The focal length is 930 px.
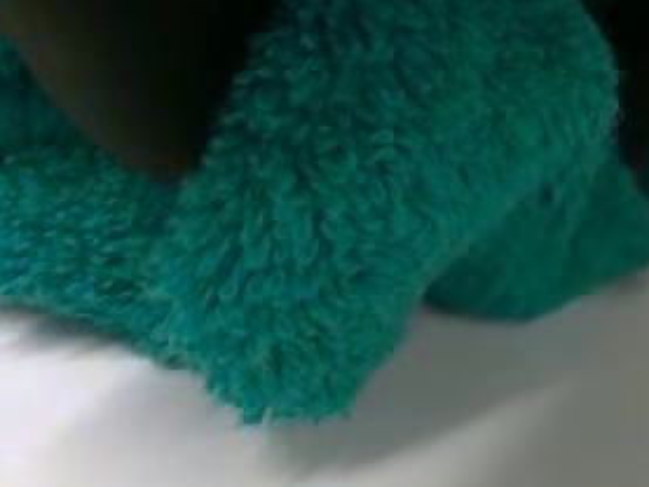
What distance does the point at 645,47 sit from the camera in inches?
4.92

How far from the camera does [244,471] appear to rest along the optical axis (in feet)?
0.352

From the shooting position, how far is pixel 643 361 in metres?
0.116

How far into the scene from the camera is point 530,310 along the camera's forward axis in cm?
12.4

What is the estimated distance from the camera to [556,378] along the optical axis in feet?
0.374

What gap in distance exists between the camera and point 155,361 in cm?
12.6

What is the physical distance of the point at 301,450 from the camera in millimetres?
109

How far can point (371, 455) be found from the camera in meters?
0.107

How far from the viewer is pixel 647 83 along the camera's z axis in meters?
0.126
